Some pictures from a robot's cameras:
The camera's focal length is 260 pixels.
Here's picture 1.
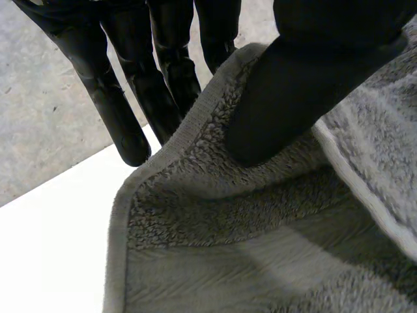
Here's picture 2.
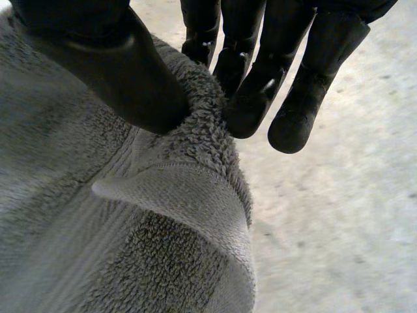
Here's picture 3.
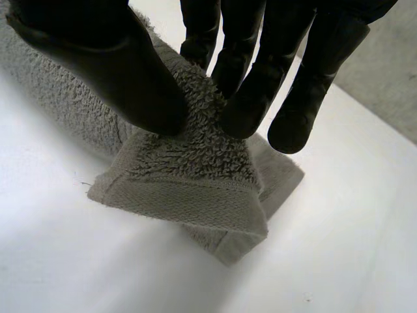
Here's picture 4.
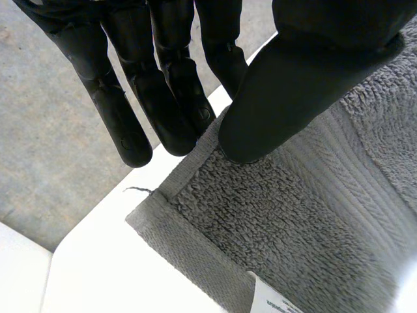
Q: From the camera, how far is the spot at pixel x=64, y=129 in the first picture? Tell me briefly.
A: Depth: 17.5 in.
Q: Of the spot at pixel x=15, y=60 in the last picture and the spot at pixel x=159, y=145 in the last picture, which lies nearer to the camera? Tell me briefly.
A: The spot at pixel x=15, y=60 in the last picture is nearer.
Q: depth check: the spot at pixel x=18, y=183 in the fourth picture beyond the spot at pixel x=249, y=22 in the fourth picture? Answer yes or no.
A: no
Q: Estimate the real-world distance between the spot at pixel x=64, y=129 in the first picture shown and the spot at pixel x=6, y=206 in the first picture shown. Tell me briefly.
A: That's roughly 6.0 in.
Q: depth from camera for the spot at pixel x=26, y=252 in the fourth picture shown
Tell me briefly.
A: Approximately 22.7 in.
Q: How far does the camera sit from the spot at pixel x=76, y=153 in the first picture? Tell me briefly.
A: It's 18.1 in away.
